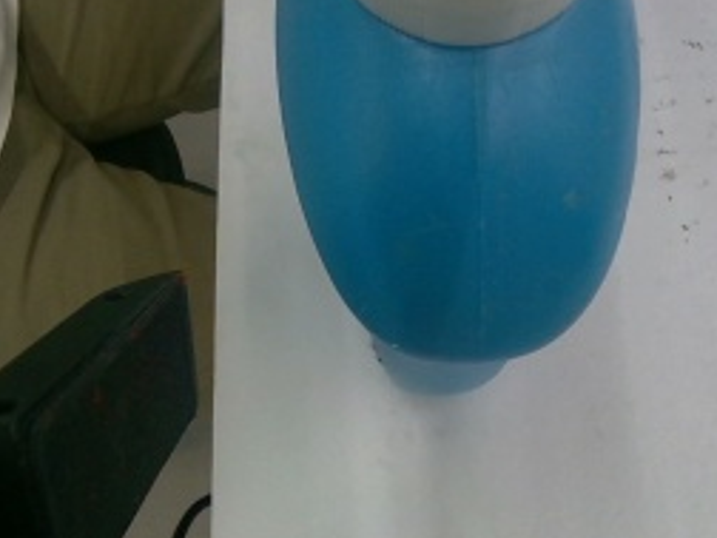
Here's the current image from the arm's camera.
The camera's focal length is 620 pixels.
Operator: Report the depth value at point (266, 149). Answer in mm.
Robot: 260
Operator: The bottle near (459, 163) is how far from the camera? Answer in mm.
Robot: 72
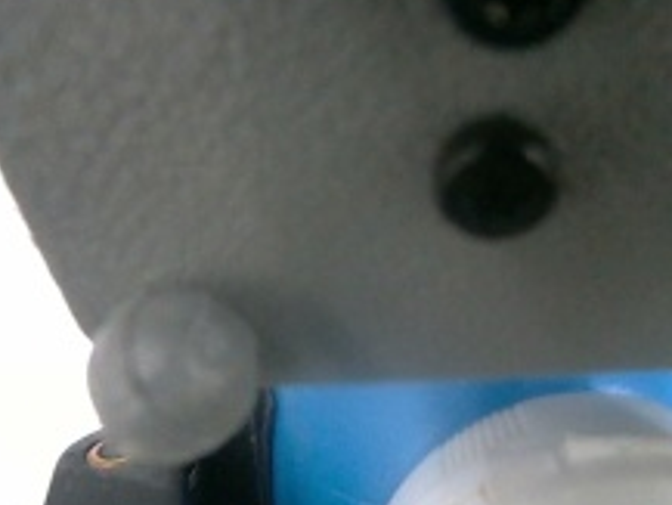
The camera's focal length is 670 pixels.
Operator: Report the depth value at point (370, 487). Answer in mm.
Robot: 71
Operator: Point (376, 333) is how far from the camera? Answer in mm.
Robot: 49
